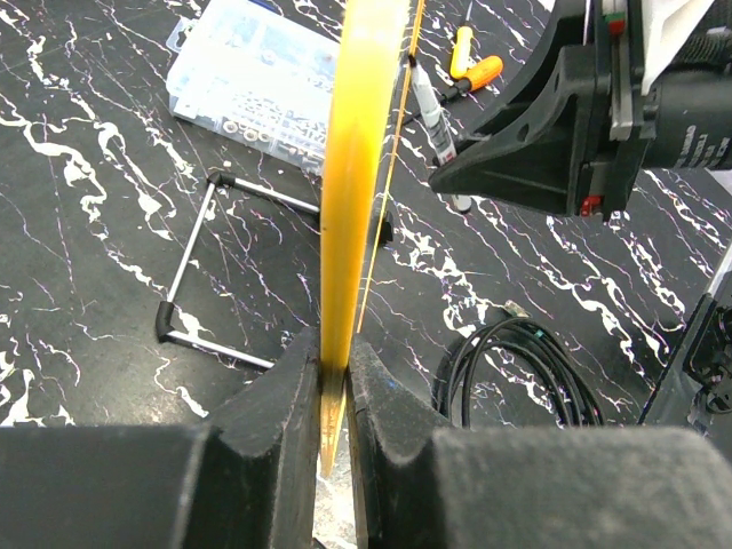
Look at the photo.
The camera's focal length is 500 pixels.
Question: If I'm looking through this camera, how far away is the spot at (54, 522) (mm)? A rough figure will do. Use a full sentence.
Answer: From where the picture was taken, the spot at (54, 522) is about 28 mm away.

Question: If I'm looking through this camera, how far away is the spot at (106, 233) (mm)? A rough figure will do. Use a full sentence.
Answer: From where the picture was taken, the spot at (106, 233) is about 369 mm away.

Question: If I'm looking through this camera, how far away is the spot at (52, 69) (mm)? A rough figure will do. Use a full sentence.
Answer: From where the picture was taken, the spot at (52, 69) is about 405 mm away.

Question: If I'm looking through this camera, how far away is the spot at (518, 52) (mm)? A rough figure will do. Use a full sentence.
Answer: From where the picture was taken, the spot at (518, 52) is about 686 mm away.

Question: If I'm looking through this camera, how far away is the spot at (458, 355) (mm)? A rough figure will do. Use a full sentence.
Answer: From where the picture was taken, the spot at (458, 355) is about 439 mm away.

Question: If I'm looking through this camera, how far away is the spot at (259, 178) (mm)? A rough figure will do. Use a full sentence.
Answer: From where the picture was taken, the spot at (259, 178) is about 444 mm away.

